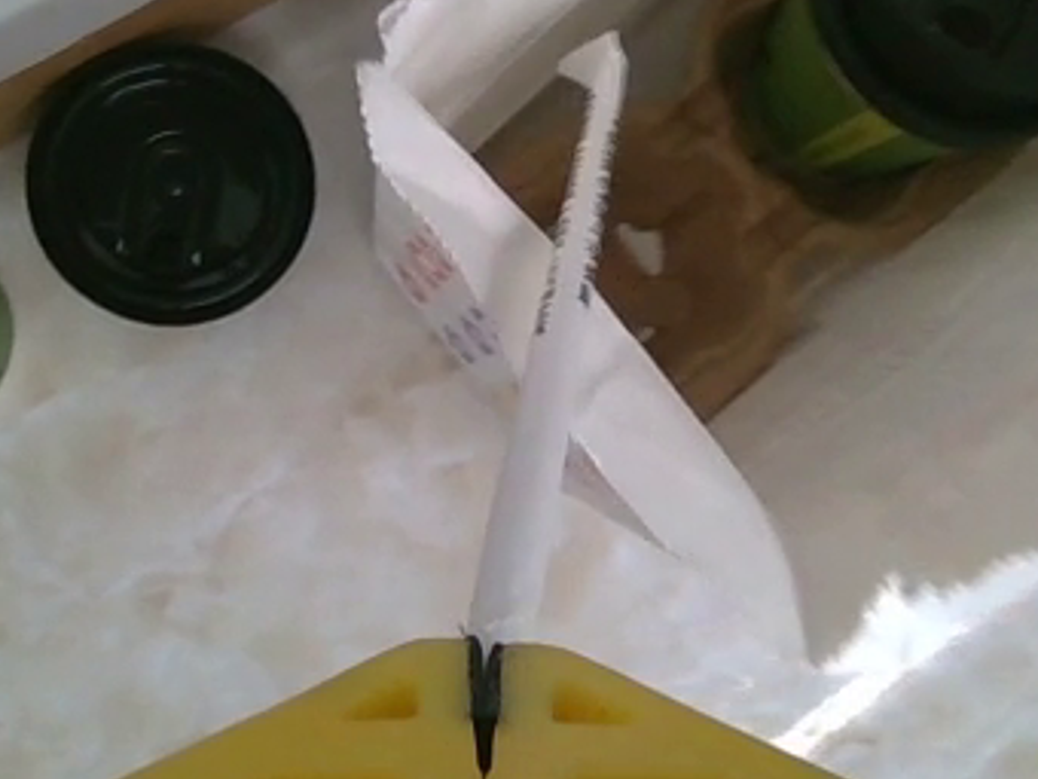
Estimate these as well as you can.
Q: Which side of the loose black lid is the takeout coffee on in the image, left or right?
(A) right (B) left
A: (A) right
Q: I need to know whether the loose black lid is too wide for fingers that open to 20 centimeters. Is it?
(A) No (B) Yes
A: (A) No
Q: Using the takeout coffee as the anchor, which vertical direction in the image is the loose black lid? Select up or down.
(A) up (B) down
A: (B) down
